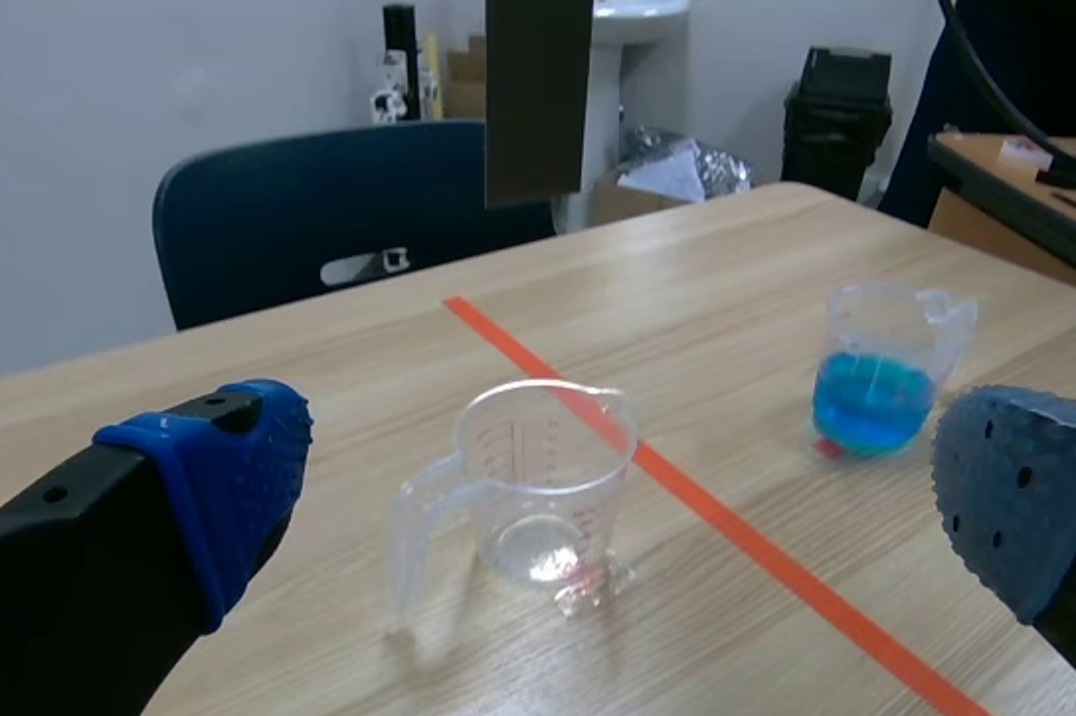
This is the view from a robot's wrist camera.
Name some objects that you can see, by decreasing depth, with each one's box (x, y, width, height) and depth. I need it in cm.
1. cardboard box: [443, 36, 44, 83], 263.3 cm
2. cardboard box: [589, 170, 103, 55], 248.1 cm
3. silver plastic bag: [619, 125, 137, 75], 246.8 cm
4. black trash bin: [781, 47, 111, 153], 240.3 cm
5. dark blue chair: [152, 121, 402, 209], 78.1 cm
6. cup with blue liquid: [813, 285, 164, 170], 50.4 cm
7. clear plastic measuring cup: [392, 380, 245, 243], 45.8 cm

